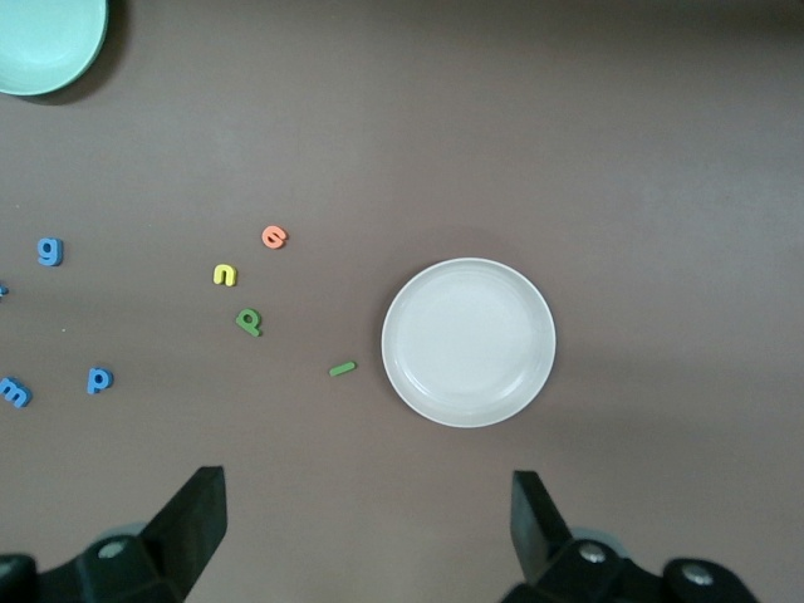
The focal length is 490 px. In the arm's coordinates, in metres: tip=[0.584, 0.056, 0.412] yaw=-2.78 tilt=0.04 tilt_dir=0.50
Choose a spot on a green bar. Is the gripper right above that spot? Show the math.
Green bar: pixel (349, 364)
Where the gripper would land: (407, 312)
Gap right in the picture ≈ -0.071 m
Gap up in the picture ≈ -0.064 m
Picture right, in the arm's axes = (cos(yaw), sin(yaw)) = (cos(-2.78), sin(-2.78)) = (-0.935, -0.354)
Picture up, in the arm's axes = (-sin(yaw), cos(yaw)) = (0.354, -0.935)
Move = gap right × picture right + gap up × picture up = -0.071 × (-0.935, -0.354) + (-0.064) × (0.354, -0.935) = (0.044, 0.085) m
Target = tip + move = (0.584, 0.056) + (0.044, 0.085) = (0.628, 0.141) m
Distance to move = √(0.044² + 0.085²) = 0.096 m
Lined up (within 0.02 m)? 0.096 ≥ 0.02, so no
